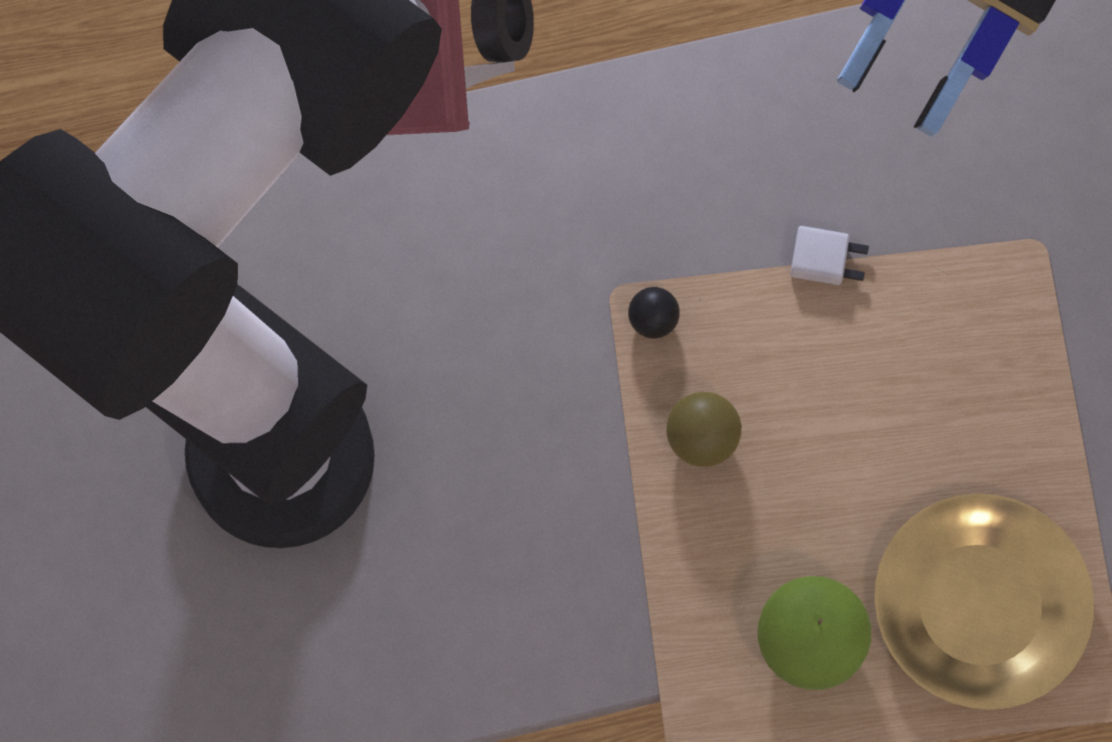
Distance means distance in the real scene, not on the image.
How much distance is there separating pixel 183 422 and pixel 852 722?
54.1 cm

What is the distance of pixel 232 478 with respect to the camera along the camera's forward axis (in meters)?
1.81

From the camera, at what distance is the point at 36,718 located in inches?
70.72

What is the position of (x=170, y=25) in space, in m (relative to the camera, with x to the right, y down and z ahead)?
(-0.215, -0.192, 1.351)

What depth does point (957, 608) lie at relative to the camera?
5.937 ft

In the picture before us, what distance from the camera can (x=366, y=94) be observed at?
1.34 meters

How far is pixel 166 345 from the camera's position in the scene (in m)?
1.28

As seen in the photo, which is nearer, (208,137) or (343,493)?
(208,137)

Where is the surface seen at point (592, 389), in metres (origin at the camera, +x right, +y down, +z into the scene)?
(0.028, 0.014, 1.867)

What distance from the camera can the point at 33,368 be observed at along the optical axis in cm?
187.4

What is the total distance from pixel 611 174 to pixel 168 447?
407 mm

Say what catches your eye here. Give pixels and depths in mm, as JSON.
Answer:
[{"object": "plate", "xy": [984, 601], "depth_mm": 1811}, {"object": "charger", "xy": [824, 255], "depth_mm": 1874}]

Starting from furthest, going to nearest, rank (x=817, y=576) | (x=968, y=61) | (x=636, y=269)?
(x=636, y=269) > (x=817, y=576) > (x=968, y=61)

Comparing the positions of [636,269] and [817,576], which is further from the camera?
[636,269]

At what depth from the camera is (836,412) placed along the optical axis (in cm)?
185.8

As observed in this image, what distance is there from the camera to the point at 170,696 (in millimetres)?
1800

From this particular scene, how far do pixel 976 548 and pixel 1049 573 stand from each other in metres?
0.06

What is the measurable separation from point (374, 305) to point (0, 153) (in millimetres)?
1164
